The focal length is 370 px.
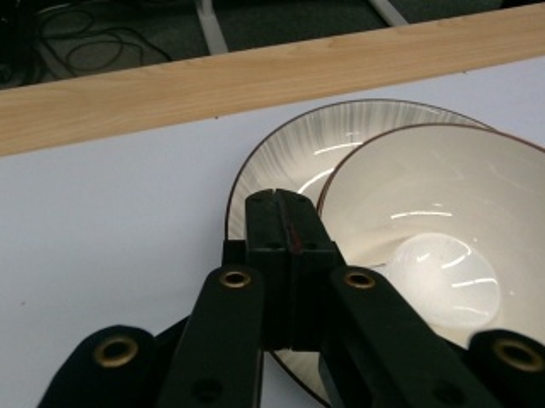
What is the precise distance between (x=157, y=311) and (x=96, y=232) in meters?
0.060

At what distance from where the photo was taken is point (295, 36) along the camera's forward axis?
4.639 ft

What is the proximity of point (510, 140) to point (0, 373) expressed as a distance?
242 millimetres

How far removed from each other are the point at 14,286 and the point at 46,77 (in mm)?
1290

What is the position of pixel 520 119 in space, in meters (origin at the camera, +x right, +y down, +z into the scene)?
(0.174, -0.059, 0.276)

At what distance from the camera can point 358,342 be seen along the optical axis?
0.062 meters

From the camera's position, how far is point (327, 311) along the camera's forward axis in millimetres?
78

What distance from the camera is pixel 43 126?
0.264m

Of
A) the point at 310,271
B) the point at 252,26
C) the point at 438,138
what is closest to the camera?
the point at 310,271

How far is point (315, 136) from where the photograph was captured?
22.5cm

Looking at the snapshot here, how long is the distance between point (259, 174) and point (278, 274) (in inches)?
4.84

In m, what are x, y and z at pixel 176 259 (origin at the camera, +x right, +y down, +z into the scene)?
(-0.052, 0.030, 0.195)

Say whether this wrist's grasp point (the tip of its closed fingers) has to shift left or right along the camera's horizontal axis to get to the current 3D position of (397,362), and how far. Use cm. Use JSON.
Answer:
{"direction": "right", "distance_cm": 1.9}

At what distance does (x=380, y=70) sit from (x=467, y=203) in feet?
0.666

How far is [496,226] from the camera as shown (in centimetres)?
16.9

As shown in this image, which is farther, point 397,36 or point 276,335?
point 397,36

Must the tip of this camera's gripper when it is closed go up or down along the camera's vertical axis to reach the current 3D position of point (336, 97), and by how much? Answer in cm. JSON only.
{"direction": "up", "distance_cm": 8.7}

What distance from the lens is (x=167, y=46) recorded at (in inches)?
52.56

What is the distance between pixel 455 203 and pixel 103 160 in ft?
0.649

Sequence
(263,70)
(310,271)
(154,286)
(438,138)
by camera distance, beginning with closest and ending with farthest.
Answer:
(310,271) → (438,138) → (154,286) → (263,70)

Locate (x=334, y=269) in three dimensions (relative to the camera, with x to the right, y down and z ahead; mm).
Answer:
(13, 14, 78)

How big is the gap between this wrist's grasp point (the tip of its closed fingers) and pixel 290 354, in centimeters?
5.9

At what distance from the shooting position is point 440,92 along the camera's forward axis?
0.289 metres

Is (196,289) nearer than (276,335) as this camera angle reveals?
No

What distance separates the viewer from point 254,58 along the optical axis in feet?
1.091

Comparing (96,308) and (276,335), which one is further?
(96,308)

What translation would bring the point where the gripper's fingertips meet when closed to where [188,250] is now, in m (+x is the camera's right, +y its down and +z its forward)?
(-0.045, 0.018, 0.084)
